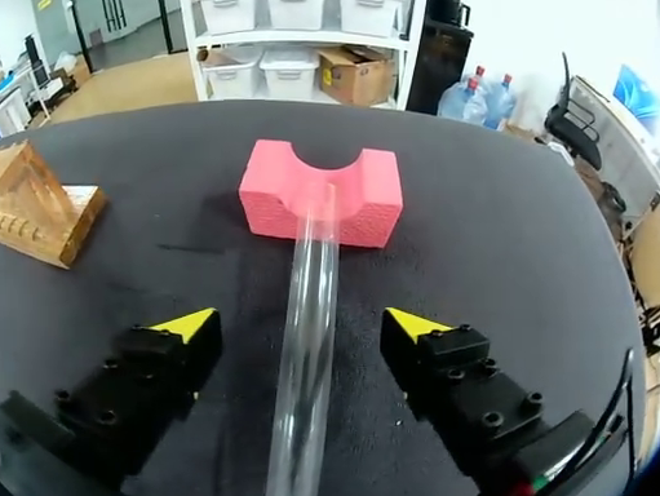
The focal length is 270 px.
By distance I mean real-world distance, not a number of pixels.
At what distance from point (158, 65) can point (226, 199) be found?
3242 mm

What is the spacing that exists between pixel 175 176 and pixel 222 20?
128.7 cm

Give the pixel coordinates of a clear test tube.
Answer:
(308, 341)

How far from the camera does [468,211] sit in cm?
18.4

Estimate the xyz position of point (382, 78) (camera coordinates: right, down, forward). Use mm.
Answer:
(300, -891, 1232)

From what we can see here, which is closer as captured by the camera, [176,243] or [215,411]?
[215,411]

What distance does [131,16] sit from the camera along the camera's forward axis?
5.507 feet

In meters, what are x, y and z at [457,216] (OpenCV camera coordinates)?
(0.092, -0.020, 0.180)

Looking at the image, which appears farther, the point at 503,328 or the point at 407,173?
the point at 407,173

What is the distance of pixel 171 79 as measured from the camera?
182.7cm

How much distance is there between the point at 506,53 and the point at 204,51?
197.9cm

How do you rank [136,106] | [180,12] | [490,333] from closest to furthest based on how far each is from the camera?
1. [490,333]
2. [136,106]
3. [180,12]

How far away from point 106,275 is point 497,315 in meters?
0.24

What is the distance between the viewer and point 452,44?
1.09 metres

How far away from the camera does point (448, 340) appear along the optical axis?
7.6 centimetres

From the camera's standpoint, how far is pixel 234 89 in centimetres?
125.0

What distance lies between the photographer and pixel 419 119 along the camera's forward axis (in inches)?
9.70

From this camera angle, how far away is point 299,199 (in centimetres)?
13.8

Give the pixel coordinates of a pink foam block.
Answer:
[320, 193]
